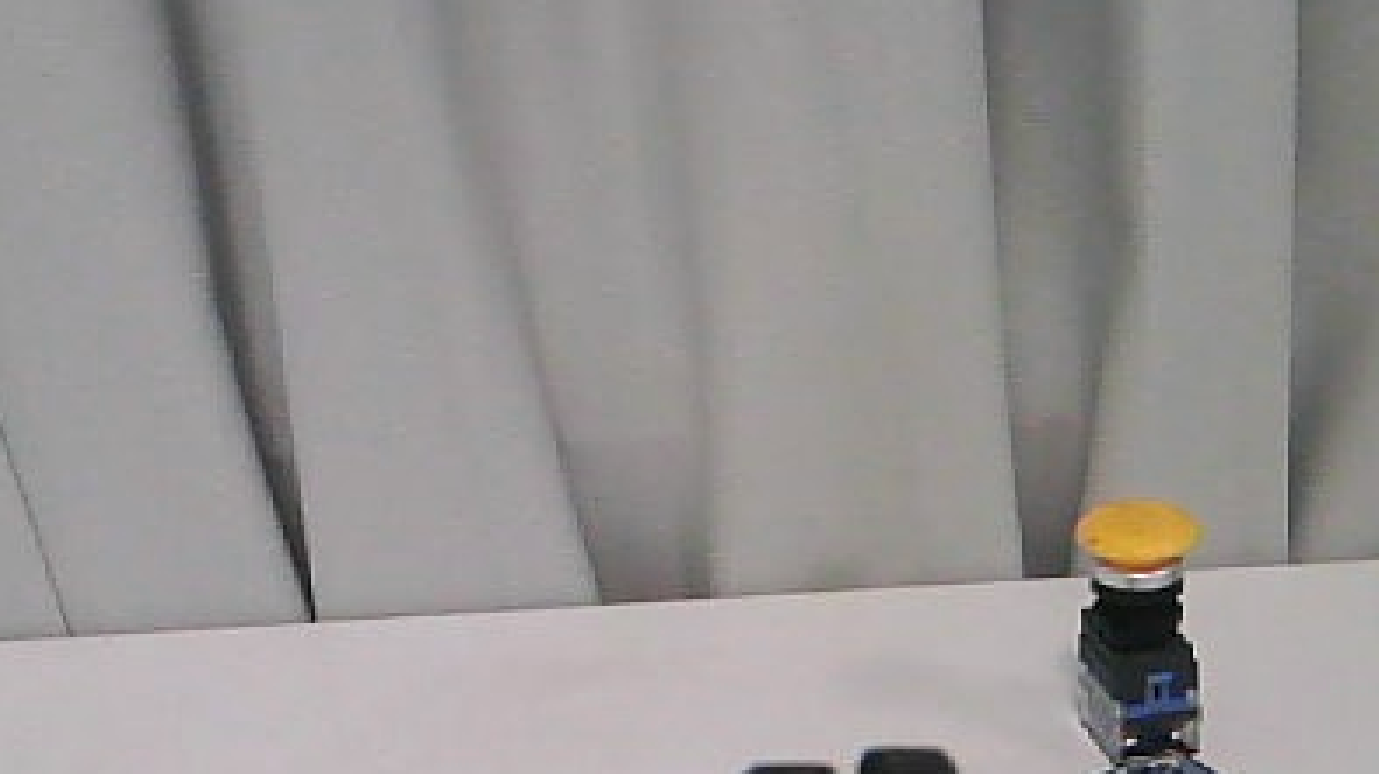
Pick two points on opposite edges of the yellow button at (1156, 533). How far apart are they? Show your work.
Actual size ≈ 3.7 cm
Edge pixels: (1080, 542), (1198, 529)
Size in pixels = √((1198 − 1080)² + (542 − 529)²) = 119 px
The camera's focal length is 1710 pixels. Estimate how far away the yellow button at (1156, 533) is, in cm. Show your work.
Depth = focal length × actual size / size in pixels = 1710 × 3.7 / 119 = 53.2 cm
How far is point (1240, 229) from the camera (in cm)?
62.0
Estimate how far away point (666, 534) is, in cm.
69.1
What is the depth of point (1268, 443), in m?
0.663
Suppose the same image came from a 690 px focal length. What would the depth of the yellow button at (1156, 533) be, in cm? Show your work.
Depth = focal length × actual size / size in pixels = 690 × 3.7 / 119 = 21.5 cm
